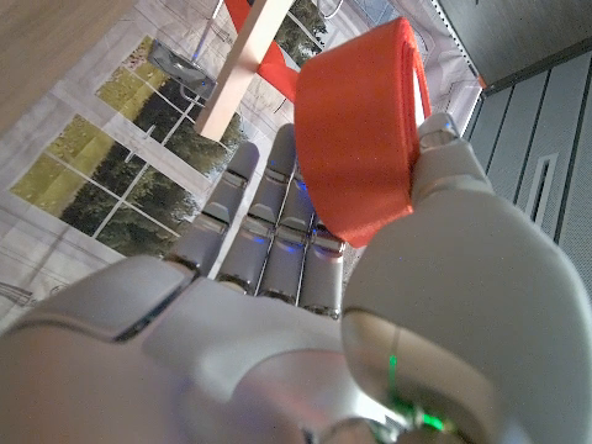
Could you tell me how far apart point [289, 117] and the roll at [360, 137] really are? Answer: 59.8 cm
